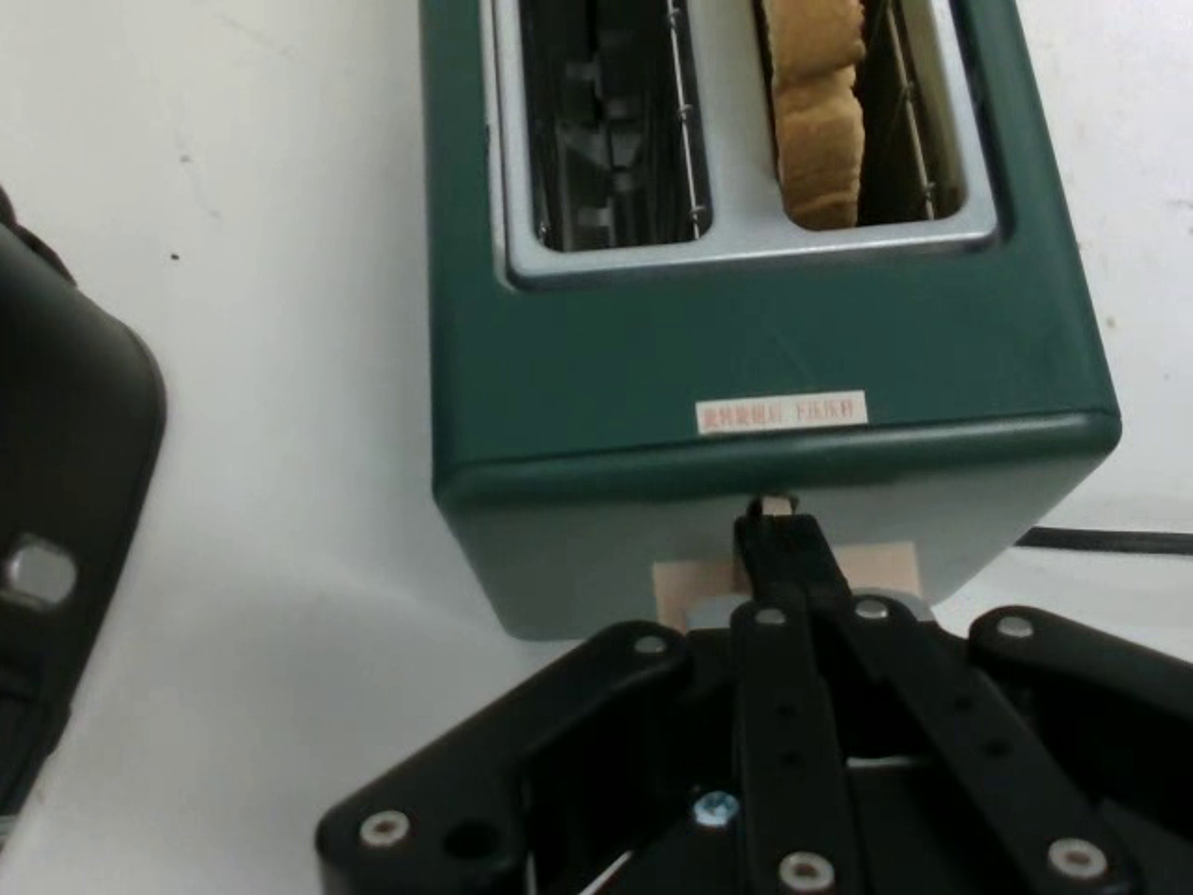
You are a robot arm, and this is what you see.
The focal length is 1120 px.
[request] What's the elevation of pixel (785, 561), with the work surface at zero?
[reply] ~0.174 metres
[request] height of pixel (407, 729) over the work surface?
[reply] ~0.000 metres
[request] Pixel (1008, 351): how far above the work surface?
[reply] ~0.158 metres
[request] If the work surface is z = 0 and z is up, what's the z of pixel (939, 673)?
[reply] ~0.215 metres
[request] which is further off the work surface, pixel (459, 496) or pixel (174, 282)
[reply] pixel (459, 496)
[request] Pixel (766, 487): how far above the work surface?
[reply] ~0.150 metres
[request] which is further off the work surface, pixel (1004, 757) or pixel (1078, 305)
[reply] pixel (1004, 757)
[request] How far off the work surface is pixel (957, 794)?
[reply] ~0.232 metres
